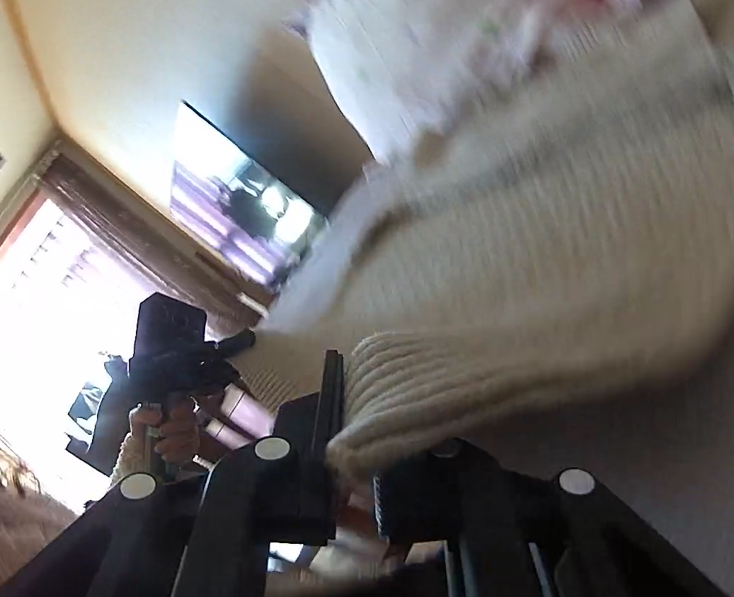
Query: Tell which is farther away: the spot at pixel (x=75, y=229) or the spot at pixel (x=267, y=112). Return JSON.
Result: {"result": "spot at pixel (x=75, y=229)"}
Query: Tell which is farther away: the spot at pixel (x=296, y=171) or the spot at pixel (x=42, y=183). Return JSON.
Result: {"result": "spot at pixel (x=42, y=183)"}
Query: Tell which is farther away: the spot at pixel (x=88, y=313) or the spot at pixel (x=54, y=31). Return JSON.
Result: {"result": "spot at pixel (x=88, y=313)"}
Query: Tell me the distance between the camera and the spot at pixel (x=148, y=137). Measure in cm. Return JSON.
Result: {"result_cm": 185}
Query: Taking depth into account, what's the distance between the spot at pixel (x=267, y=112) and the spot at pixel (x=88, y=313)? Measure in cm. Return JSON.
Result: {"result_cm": 323}
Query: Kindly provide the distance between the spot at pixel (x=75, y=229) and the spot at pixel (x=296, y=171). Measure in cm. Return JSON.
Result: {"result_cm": 305}
